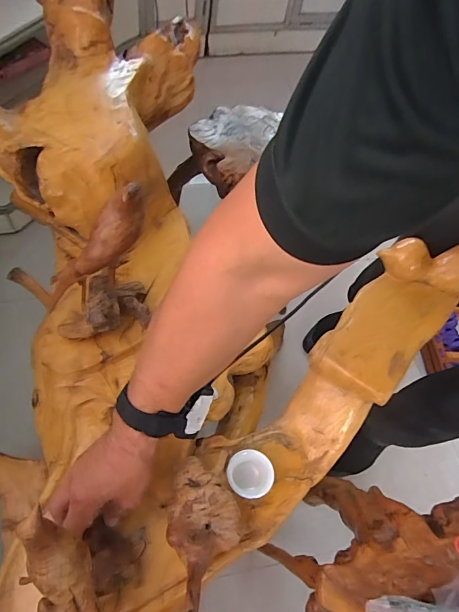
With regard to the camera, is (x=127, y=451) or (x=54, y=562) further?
(x=127, y=451)

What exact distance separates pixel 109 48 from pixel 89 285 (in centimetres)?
42.5

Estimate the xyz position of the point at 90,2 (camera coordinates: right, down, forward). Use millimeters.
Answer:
(-230, -487, 695)

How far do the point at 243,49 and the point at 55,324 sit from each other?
1762 millimetres

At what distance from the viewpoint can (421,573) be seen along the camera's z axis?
53.0cm

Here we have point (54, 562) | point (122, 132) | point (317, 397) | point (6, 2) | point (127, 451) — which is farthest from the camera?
point (6, 2)

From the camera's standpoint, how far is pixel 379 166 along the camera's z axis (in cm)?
20.6

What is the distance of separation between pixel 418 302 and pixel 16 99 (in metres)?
1.209

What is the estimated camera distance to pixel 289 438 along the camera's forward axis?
1.908ft

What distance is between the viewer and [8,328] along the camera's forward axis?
1067mm

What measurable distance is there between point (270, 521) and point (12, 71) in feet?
4.177

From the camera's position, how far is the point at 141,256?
0.694 meters

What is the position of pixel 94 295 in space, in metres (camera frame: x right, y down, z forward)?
(-0.202, -0.012, 0.581)

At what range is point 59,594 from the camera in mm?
324

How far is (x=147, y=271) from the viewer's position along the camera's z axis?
0.687 metres

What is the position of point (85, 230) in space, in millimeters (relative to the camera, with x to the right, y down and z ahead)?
(-223, -112, 611)

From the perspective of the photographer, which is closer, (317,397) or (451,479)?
(317,397)

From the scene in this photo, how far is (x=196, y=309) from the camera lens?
1.056ft

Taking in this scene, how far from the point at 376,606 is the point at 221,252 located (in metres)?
0.489

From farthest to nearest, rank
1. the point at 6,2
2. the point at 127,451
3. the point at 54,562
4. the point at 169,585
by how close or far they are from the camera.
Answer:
the point at 6,2
the point at 169,585
the point at 127,451
the point at 54,562

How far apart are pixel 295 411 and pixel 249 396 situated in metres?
0.294

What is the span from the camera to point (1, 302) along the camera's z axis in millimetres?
1104

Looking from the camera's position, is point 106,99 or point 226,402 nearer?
point 226,402
